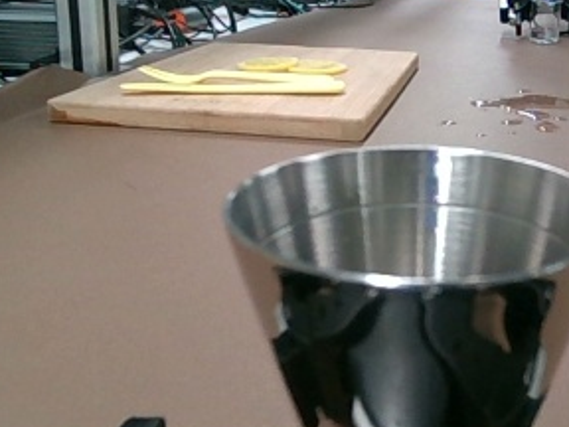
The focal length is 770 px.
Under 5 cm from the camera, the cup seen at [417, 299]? No.
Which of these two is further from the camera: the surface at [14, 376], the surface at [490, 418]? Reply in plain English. In this photo, of the surface at [14, 376] and the surface at [490, 418], the more distant one is the surface at [14, 376].
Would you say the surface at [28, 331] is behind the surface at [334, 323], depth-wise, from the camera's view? Yes.
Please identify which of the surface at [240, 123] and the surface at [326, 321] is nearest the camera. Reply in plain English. Measured from the camera, the closer of the surface at [240, 123] and the surface at [326, 321] is the surface at [326, 321].
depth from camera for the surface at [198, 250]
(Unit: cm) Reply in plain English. As far as I can tell, the surface at [198, 250] is 37.4 cm from the camera.
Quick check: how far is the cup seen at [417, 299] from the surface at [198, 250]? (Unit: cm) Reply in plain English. In the real scene, the cup seen at [417, 299] and the surface at [198, 250] are separated by 30.5 cm, point to point.
